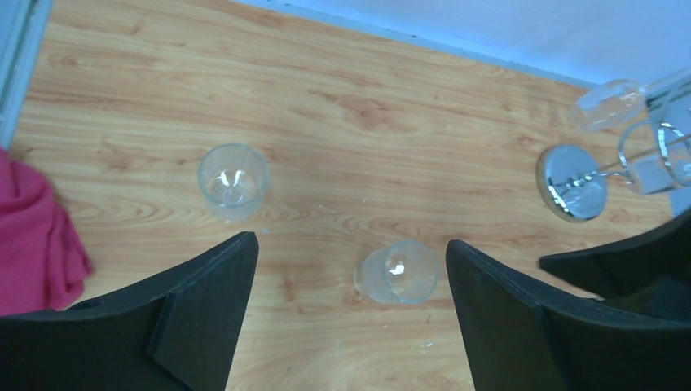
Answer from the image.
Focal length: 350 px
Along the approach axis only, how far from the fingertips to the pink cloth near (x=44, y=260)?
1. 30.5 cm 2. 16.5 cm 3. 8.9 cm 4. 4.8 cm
3. 8.9 cm

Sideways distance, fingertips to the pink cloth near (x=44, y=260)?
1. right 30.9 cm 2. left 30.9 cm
2. left 30.9 cm

